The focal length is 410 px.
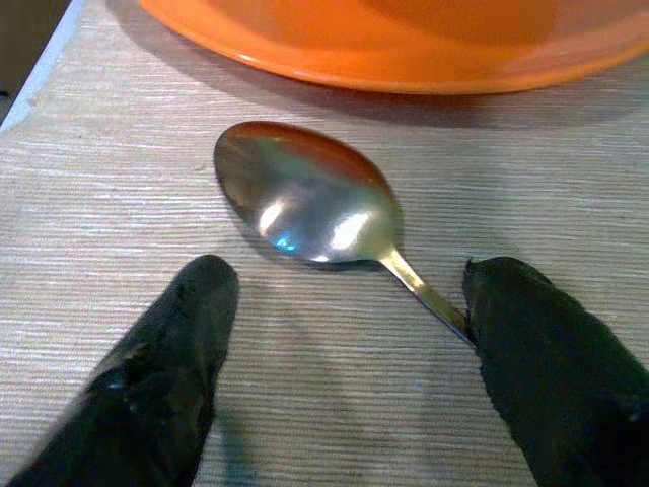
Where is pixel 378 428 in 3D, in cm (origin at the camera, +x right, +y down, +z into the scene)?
(1.2, 4.2, 9.1)

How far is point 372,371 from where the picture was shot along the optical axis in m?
0.10

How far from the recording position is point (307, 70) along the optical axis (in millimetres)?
129

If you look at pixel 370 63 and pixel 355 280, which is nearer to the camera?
pixel 355 280

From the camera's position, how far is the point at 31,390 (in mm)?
99

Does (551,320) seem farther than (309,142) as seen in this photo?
No

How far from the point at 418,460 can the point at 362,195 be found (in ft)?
0.22

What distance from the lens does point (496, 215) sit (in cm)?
11.7

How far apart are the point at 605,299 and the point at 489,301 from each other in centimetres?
3.9

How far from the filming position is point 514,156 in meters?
0.13

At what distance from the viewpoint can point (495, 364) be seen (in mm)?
86

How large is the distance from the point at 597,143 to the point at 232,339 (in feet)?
0.41

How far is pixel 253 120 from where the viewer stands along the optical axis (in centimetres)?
13.8

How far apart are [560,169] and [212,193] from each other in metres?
0.11

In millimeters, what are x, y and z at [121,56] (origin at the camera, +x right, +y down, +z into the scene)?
(-80, -73, 159)

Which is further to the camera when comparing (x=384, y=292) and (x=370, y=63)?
(x=370, y=63)

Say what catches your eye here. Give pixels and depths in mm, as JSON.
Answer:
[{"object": "spoon", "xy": [305, 203], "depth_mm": 117}]

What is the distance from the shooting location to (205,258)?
0.10 metres
